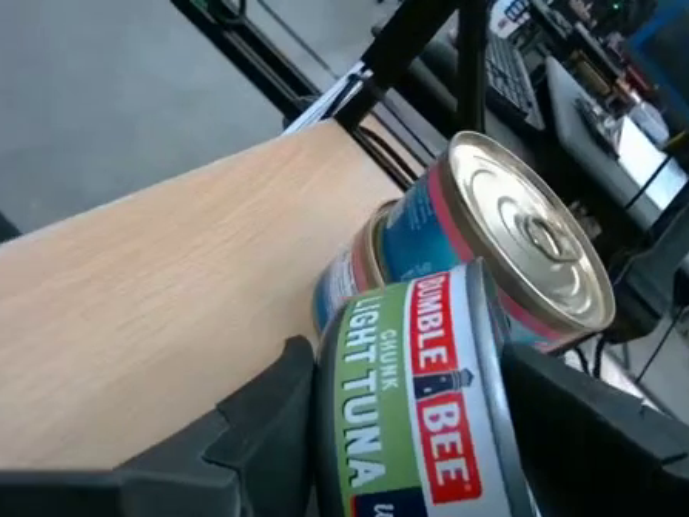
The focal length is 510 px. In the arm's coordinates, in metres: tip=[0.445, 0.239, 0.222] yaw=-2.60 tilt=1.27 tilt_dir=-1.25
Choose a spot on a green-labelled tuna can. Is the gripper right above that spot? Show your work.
Green-labelled tuna can: at (432, 403)
Where the gripper would land: (419, 366)
Error right in the picture ≈ -0.009 m (measured parallel to the ground, though from here the point appears right of the landing spot)
Error up in the picture ≈ -0.019 m
Picture right, in the arm's axes = (cos(yaw), sin(yaw)) = (cos(-2.60), sin(-2.60)) = (-0.857, -0.516)
Picture up, in the arm's axes = (-sin(yaw), cos(yaw)) = (0.516, -0.857)
Move = error right × picture right + error up × picture up = -0.009 × (-0.857, -0.516) + (-0.019) × (0.516, -0.857) = (-0.002, 0.021) m
New position = tip + move = (0.445, 0.239) + (-0.002, 0.021) = (0.443, 0.260) m
Length of the move = √((-0.002)² + 0.021²) = 0.021 m
Lined up (within 0.02 m)? 0.021 ≥ 0.02, so no
